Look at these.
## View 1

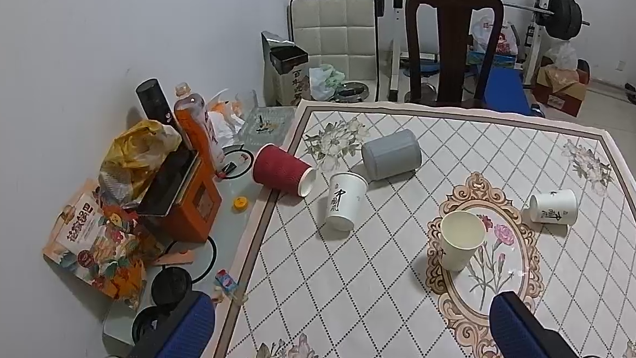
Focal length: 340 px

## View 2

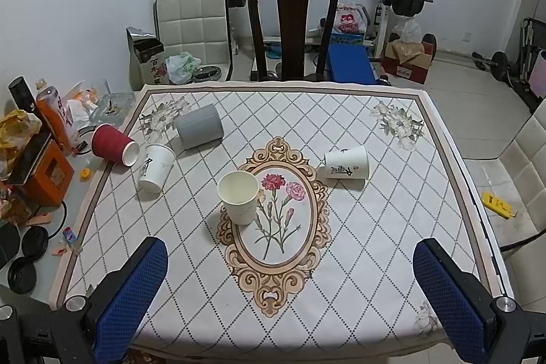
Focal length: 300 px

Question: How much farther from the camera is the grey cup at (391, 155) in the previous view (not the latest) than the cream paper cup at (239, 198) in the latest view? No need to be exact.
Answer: 14 cm

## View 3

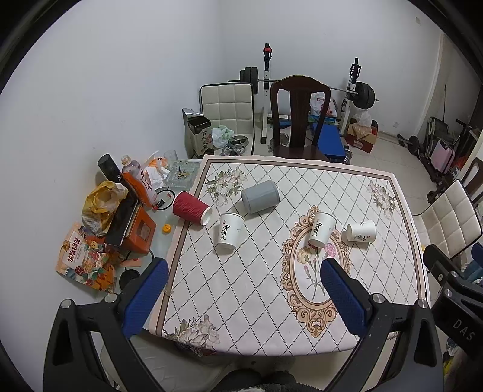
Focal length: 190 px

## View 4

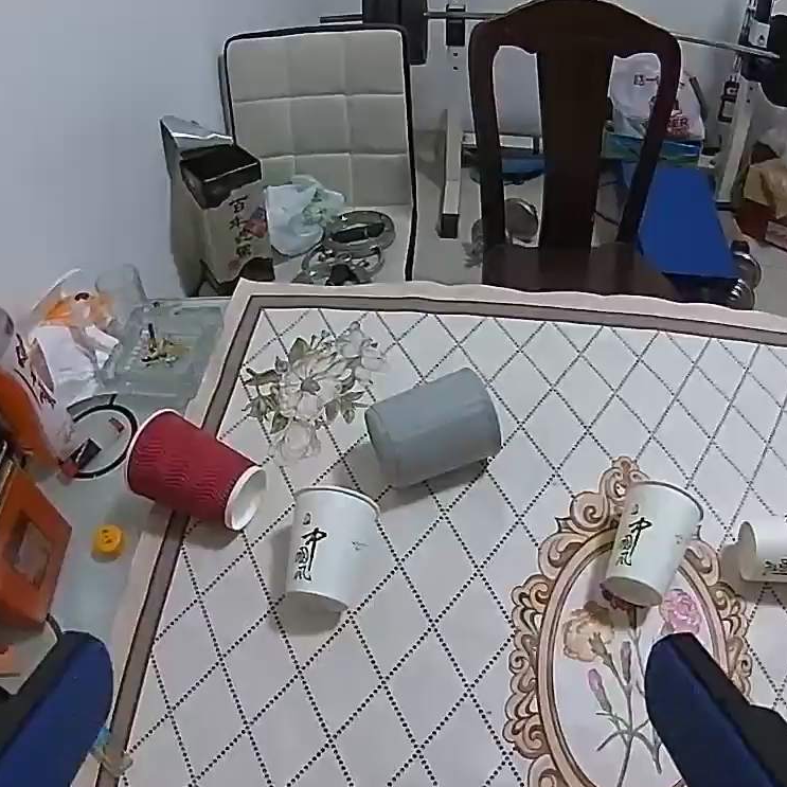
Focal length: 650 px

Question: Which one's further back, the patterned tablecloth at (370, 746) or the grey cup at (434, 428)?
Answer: The grey cup

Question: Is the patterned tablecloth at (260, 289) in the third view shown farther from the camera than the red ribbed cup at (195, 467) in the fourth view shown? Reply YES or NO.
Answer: NO

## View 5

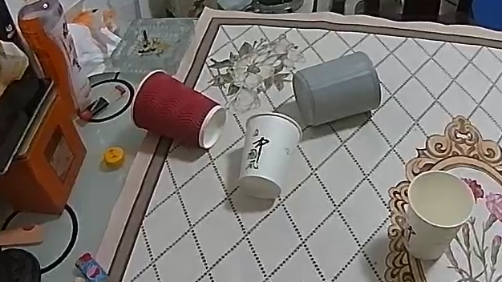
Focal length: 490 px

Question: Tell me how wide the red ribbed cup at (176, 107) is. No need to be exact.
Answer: Around 8 cm

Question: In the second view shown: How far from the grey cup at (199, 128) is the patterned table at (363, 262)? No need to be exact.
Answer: Around 45 cm

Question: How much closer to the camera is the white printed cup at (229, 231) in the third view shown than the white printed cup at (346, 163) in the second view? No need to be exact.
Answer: 9 cm

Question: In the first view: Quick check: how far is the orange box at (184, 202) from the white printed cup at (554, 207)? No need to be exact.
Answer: Around 68 cm

